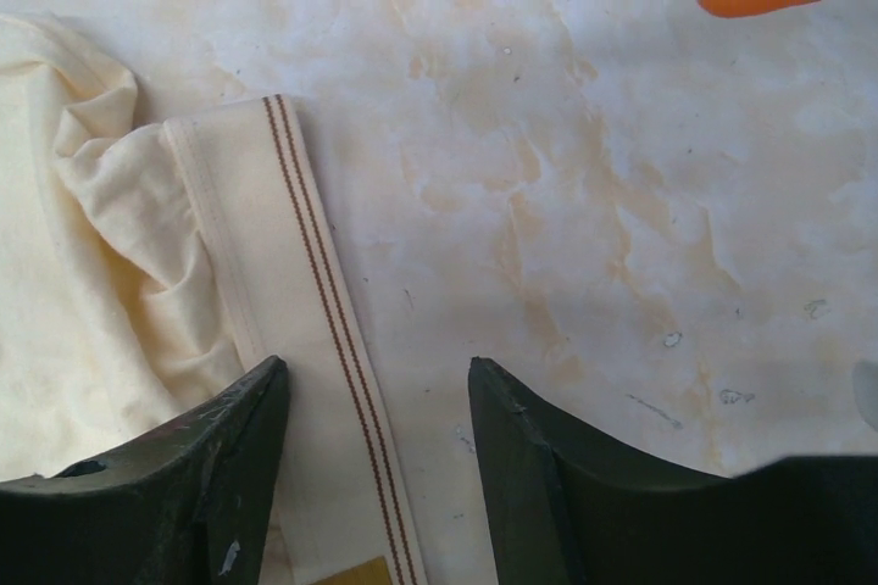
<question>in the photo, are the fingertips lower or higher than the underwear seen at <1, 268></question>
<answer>In the photo, the fingertips appear lower than the underwear seen at <1, 268>.</answer>
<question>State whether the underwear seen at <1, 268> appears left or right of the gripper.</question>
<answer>My answer: left.</answer>
